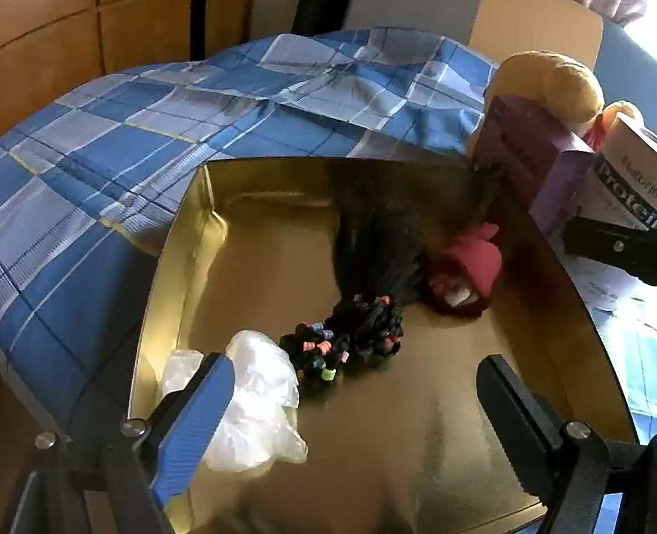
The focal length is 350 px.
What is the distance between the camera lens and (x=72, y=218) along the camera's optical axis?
27.8 cm

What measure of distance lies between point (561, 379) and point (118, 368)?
314 mm

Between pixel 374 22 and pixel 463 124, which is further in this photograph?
pixel 374 22

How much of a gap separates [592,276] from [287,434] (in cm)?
29.5

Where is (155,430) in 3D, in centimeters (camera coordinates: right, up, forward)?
(-4.4, -4.0, 7.1)

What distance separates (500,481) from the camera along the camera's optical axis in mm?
162

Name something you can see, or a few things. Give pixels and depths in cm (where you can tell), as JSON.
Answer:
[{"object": "checked bedspread", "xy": [77, 148], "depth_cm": 36.3}, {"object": "clear bag", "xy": [251, 403]}, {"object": "black tassel", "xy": [375, 250], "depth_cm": 23.2}, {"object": "red cloth", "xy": [471, 267], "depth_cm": 22.4}, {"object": "gold tray", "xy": [189, 272], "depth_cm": 24.4}]

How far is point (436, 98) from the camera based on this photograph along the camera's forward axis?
1.680ft

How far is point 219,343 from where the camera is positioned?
0.22 metres

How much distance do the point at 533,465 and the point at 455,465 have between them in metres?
0.13

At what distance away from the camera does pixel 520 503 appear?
0.494ft

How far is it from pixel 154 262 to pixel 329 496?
0.698ft

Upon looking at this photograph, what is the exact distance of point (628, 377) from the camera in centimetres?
21.4

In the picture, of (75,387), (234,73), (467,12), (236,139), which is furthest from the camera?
(467,12)

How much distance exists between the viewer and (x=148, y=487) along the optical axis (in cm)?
5.4

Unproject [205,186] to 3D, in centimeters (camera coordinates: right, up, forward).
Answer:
(-10.4, 6.6, 27.1)

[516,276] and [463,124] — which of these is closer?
[516,276]

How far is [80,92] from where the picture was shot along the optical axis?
50.7 centimetres
